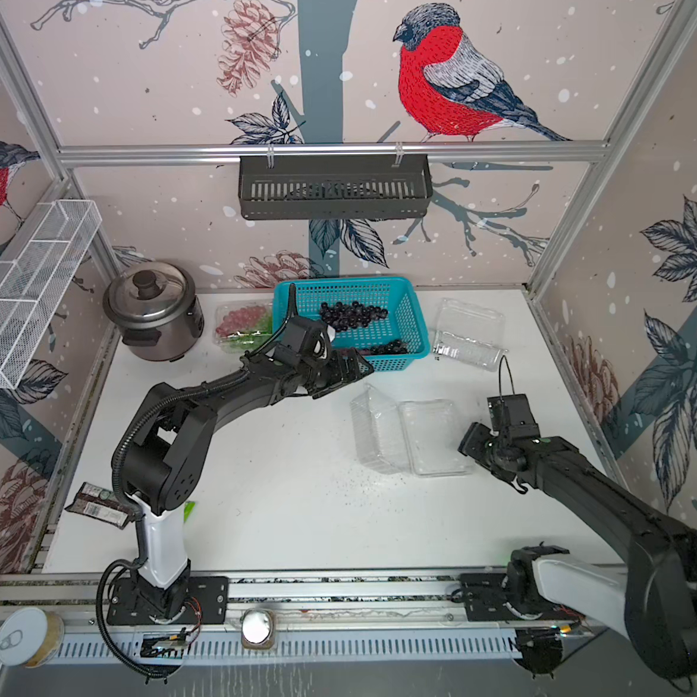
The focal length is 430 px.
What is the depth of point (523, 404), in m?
0.71
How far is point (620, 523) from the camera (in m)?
0.48
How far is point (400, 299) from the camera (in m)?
1.13
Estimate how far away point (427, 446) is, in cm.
93.1
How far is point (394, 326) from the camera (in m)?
1.15
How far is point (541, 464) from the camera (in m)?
0.61
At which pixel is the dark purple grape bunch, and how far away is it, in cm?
(341, 317), 112.9 cm
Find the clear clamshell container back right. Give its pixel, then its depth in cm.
(470, 335), 113.4 cm
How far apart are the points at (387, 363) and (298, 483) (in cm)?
33.5
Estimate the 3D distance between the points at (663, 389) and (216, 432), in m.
0.81
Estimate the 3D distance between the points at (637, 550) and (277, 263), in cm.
98.0
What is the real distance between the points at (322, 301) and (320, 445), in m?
0.39
